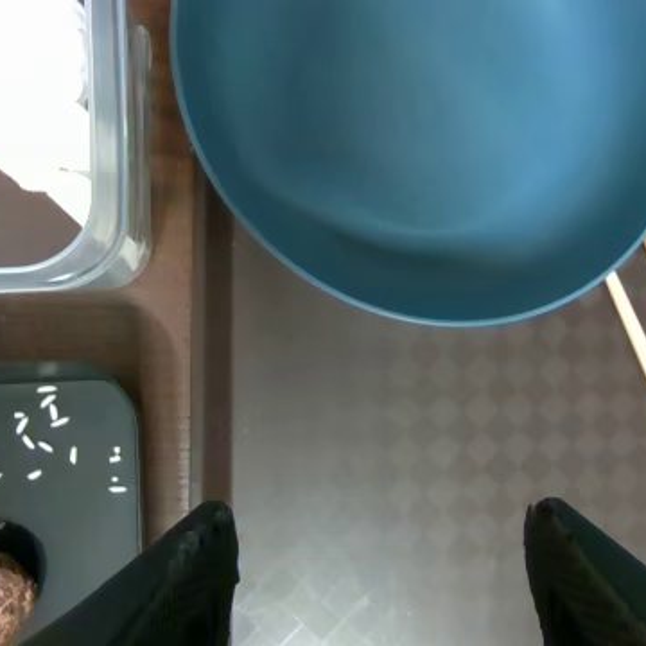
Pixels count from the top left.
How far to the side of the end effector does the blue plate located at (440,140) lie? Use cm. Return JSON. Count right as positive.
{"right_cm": 2.6}

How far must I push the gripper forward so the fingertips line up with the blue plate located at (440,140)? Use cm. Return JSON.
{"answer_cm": 20.1}

